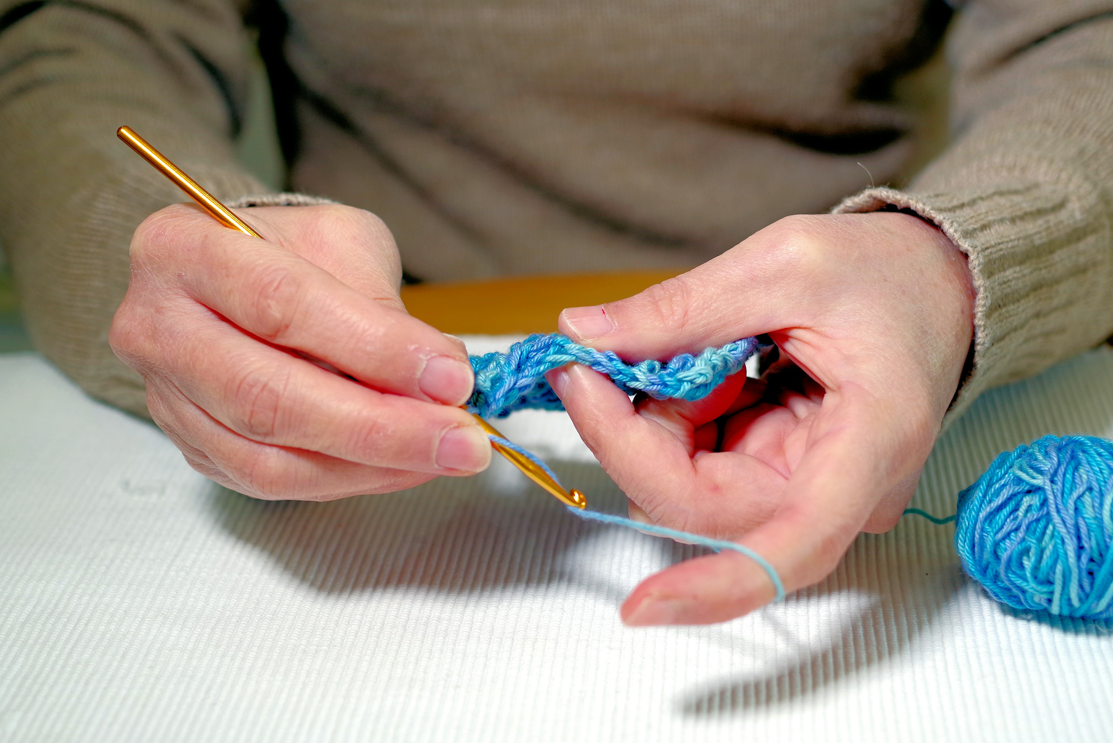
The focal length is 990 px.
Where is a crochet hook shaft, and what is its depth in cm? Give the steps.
Position in the image: (246, 230)
Edges: (119, 129), (583, 507)
Span in pixels = √((583 - 119)² + (507 - 129)²) = 598 px
Real span ≈ 13.5 cm
Depth = focal length × real span / span in pixels = 990 × 13.5 / 598 = 22.3 cm
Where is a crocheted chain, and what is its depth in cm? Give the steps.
Position in the image: (556, 351)
Edges: (476, 380), (744, 364)
Span in pixels = √((744 - 476)² + (380 - 364)²) = 268 px
Real span ≈ 6.0 cm
Depth = focal length × real span / span in pixels = 990 × 6.0 / 268 = 22.2 cm
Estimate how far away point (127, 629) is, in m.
0.221
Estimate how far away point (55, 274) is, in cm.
29.9
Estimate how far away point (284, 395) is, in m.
0.202
